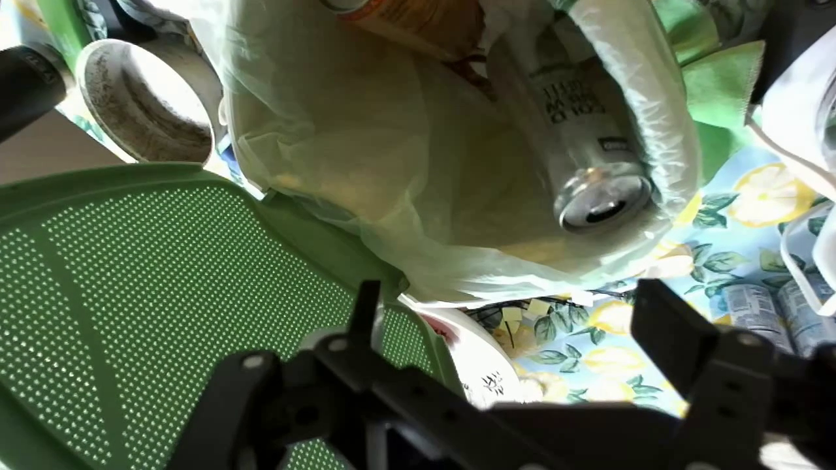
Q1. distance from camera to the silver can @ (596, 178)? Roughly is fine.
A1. around 10 in

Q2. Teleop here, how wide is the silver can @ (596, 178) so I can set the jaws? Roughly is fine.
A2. around 2 in

